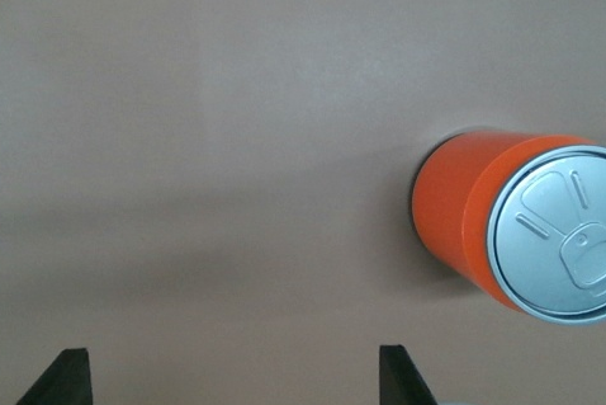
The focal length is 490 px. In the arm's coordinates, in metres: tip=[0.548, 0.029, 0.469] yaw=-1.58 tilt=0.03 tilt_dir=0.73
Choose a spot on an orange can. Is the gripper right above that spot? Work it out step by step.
Orange can: at (550, 220)
Where the gripper would land: (262, 185)
Gap right in the picture ≈ 0.261 m
Gap up in the picture ≈ -0.011 m
Picture right, in the arm's axes = (cos(yaw), sin(yaw)) = (cos(-1.58), sin(-1.58)) = (-0.009, -1.000)
Picture up, in the arm's axes = (-sin(yaw), cos(yaw)) = (1.000, -0.009)
Move = gap right × picture right + gap up × picture up = 0.261 × (-0.009, -1.000) + (-0.011) × (1.000, -0.009) = (-0.013, -0.261) m
Goal = tip + move = (0.548, 0.029) + (-0.013, -0.261) = (0.535, -0.232) m
Length of the move = √((-0.013)² + (-0.261)²) = 0.261 m
Lined up (within 0.02 m)? 0.261 ≥ 0.02, so no
